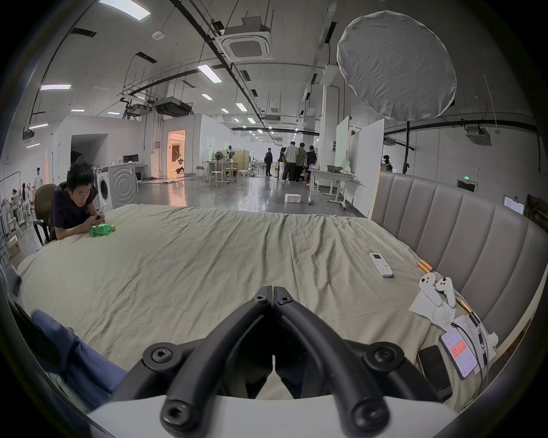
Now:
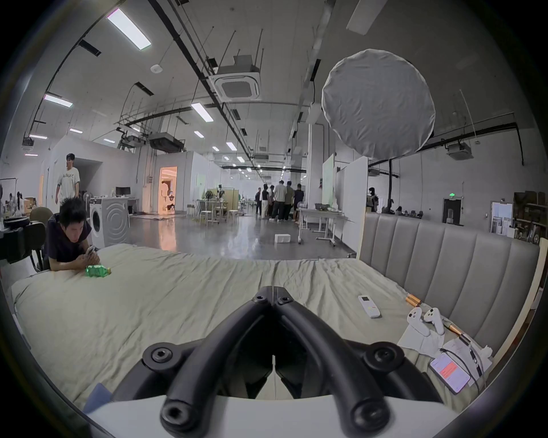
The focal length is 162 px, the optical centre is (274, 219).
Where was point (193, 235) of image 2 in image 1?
[203, 196]
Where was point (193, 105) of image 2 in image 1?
[200, 67]
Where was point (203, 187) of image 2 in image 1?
[213, 148]
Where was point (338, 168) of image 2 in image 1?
[353, 132]
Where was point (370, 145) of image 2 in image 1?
[387, 103]
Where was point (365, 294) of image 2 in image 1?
[377, 252]
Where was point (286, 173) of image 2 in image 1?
[299, 135]
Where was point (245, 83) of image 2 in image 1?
[255, 42]
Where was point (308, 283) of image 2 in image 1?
[317, 236]
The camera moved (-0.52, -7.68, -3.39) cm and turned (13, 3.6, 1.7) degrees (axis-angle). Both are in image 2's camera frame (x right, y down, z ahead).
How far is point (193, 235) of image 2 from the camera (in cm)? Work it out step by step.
Same point in image 1: (203, 196)
Lens distortion: too large to triangulate
Depth ≈ 361.6 cm
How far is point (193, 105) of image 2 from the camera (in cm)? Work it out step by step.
Same point in image 1: (200, 67)
Lens distortion: too large to triangulate
Depth ≈ 336.6 cm
